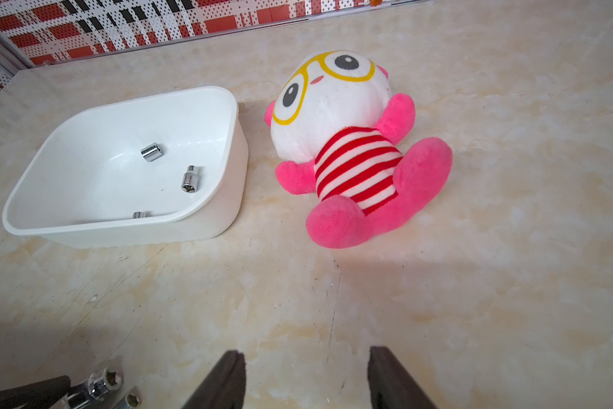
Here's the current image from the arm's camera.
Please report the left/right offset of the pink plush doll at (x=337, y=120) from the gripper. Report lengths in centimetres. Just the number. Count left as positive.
-2.8
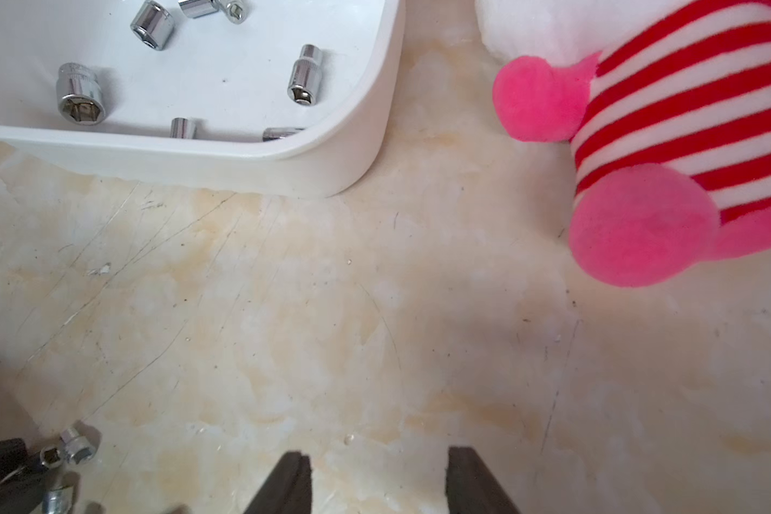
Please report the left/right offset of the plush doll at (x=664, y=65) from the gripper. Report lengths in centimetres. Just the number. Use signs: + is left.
-9.8
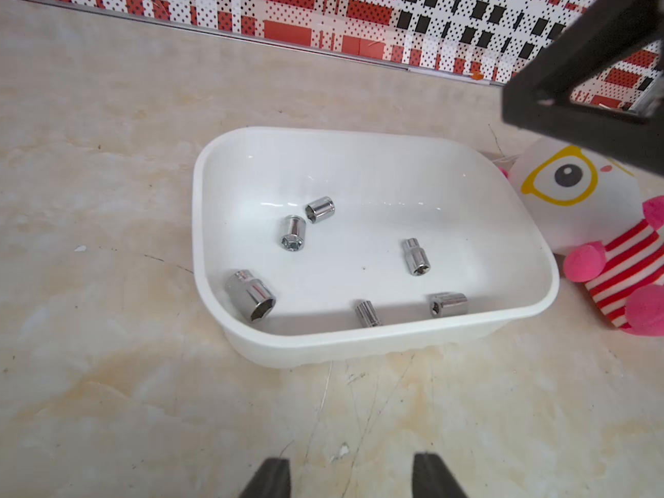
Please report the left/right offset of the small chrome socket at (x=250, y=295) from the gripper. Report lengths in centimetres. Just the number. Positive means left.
+6.5
